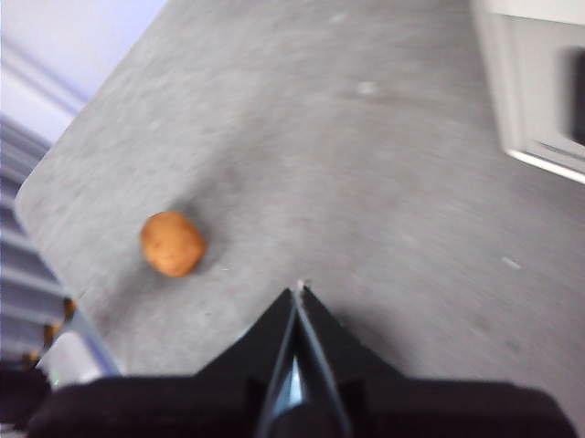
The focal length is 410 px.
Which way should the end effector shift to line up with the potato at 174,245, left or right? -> Left.
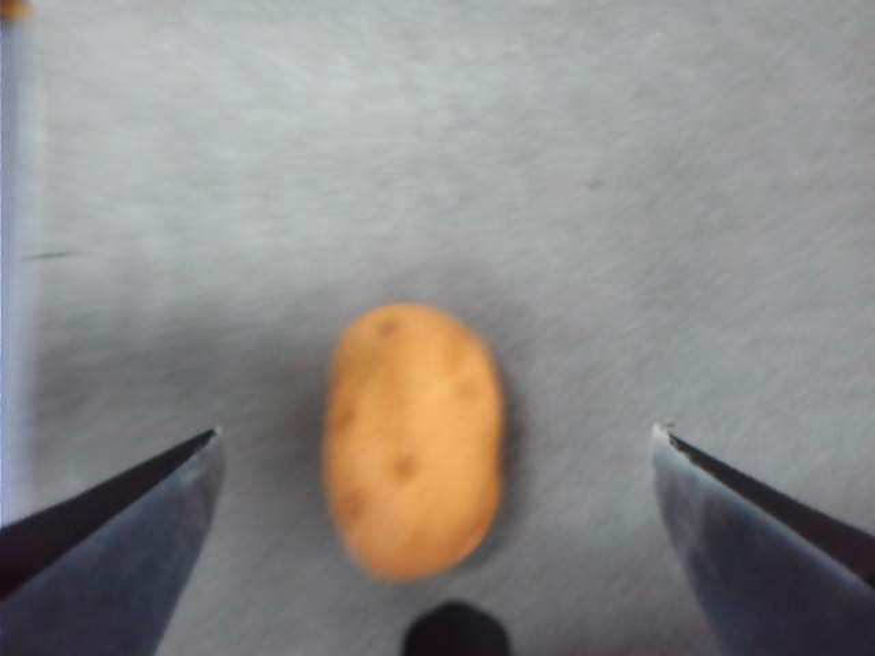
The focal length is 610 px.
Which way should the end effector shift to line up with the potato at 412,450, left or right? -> Left.
